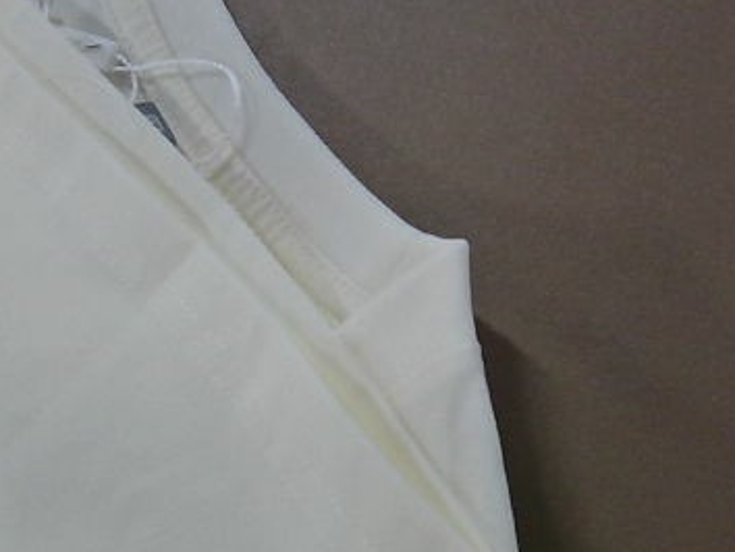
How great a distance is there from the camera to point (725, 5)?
8.75 inches

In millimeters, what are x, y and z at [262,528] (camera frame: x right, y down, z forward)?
(-23, 55, 209)

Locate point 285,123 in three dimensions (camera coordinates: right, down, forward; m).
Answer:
(-0.020, -0.037, 0.238)

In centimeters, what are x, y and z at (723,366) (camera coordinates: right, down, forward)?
(7.8, 2.0, 20.6)

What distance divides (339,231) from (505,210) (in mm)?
39

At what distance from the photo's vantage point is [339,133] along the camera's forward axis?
0.24 metres

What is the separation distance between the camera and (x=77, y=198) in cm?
24.7

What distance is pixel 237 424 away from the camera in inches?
8.52

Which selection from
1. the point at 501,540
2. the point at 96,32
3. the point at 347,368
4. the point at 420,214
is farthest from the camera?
the point at 96,32

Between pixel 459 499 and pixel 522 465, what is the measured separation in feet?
0.10

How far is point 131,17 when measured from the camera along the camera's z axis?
25.3 centimetres

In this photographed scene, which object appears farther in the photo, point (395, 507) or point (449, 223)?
point (449, 223)

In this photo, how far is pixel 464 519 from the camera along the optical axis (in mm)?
185

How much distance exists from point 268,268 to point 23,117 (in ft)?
0.26

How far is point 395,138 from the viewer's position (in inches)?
9.22

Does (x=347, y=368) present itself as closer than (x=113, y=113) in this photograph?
Yes

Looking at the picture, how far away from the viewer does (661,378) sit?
208 mm

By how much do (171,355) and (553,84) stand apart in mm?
110

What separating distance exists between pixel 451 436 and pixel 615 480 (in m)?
0.04

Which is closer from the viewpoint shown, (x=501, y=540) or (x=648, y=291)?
(x=501, y=540)

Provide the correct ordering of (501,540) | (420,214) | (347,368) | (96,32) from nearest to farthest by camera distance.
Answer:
(501,540)
(347,368)
(420,214)
(96,32)

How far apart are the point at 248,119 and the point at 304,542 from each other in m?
0.10

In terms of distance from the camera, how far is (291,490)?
20.7cm
